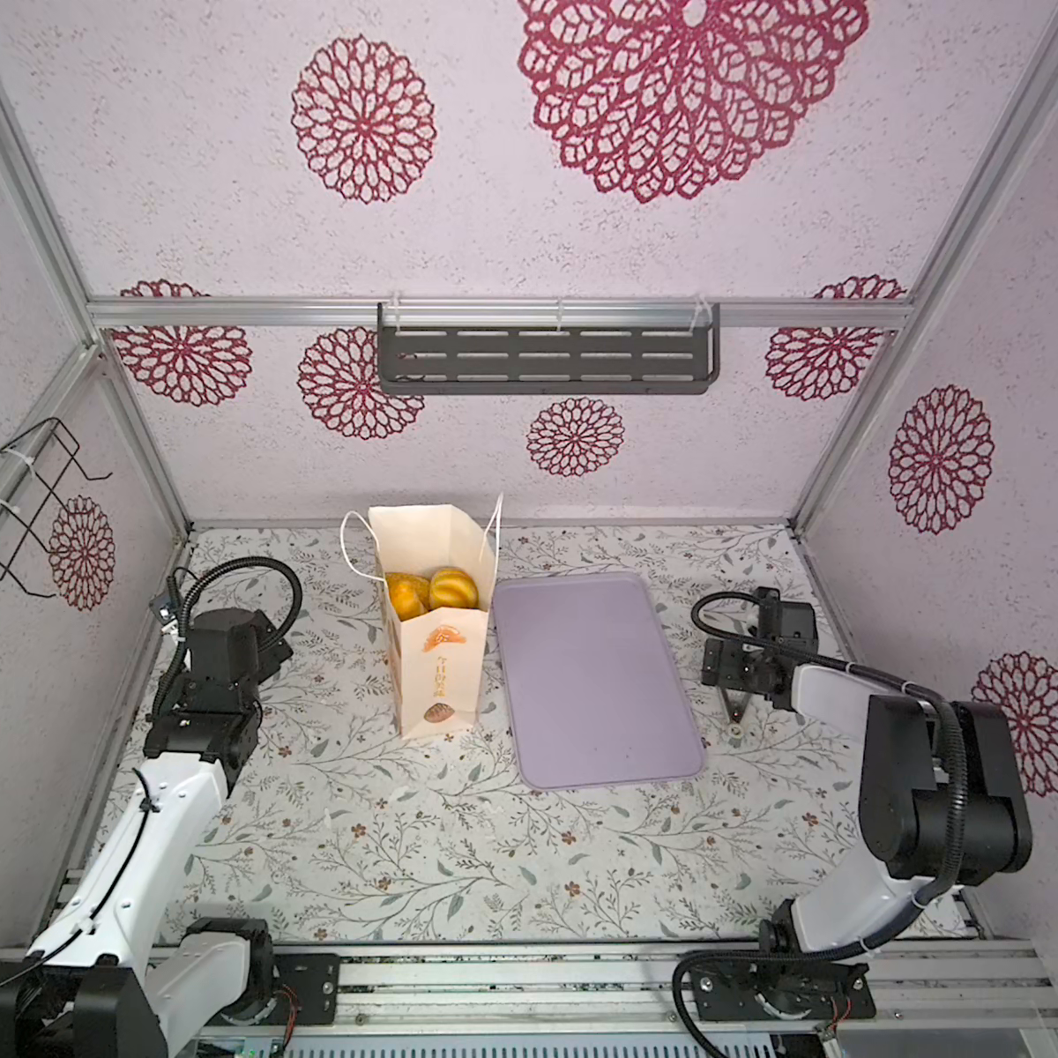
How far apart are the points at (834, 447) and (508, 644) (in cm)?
66.6
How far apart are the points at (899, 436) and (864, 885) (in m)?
0.756
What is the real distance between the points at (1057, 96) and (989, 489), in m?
0.440
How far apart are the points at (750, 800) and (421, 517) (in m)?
0.599
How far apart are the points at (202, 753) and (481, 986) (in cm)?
46.1
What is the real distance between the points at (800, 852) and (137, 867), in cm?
79.4
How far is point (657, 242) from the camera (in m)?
0.893
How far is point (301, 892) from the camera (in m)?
0.828
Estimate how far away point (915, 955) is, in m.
0.792
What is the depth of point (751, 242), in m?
0.894
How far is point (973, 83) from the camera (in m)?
0.754
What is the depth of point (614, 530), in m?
1.239
